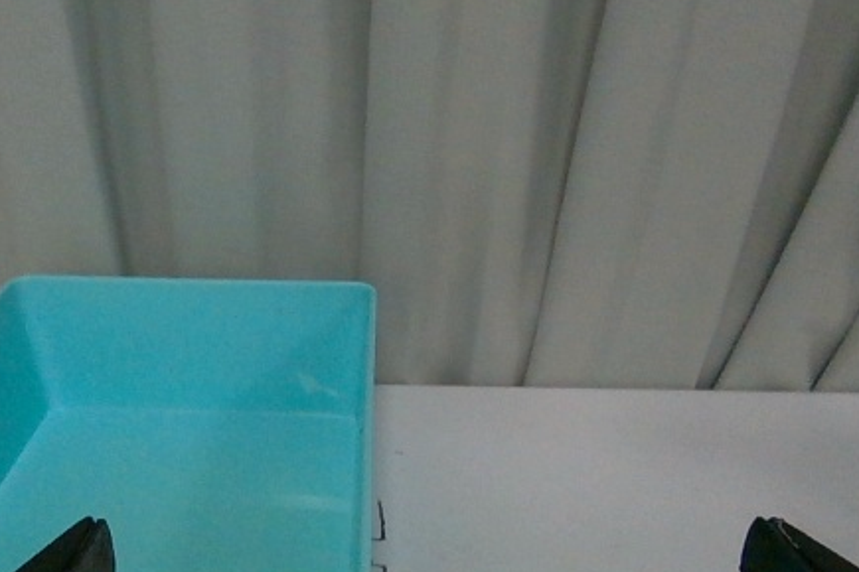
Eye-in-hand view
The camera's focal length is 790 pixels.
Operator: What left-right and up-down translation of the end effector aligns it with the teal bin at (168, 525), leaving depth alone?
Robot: Before approaching the teal bin at (168, 525), the arm must first move 11.3 cm left and 24.7 cm down.
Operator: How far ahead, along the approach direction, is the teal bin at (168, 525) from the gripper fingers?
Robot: The gripper's remaining advance to be level with the teal bin at (168, 525) is 27.4 cm.
